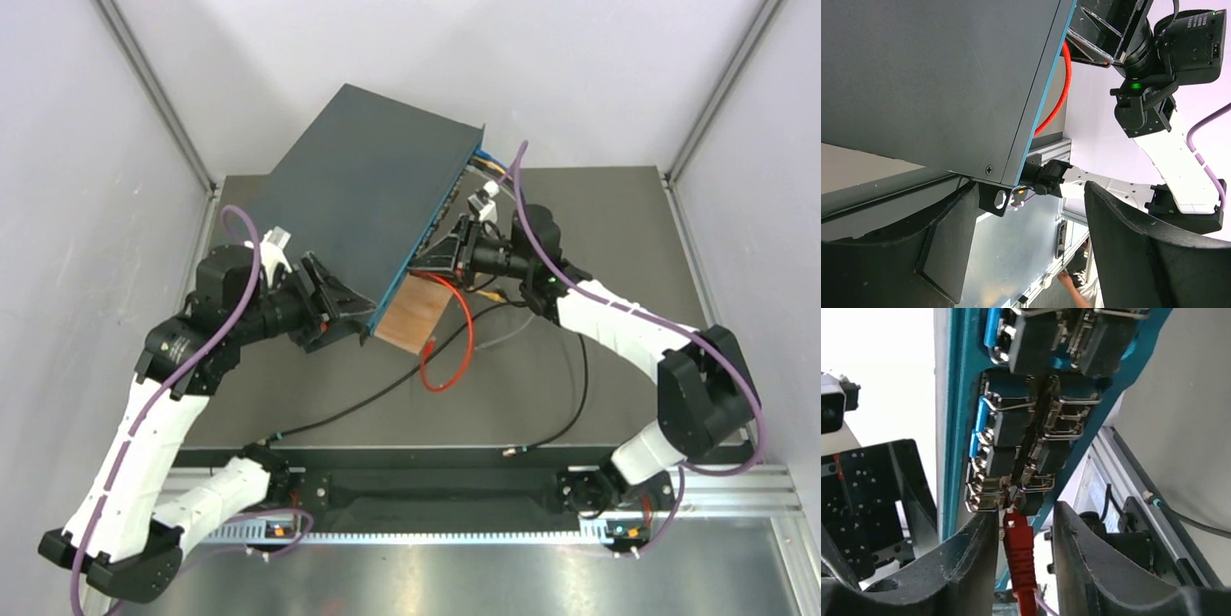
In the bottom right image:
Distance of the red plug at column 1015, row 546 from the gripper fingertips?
About 0.8 in
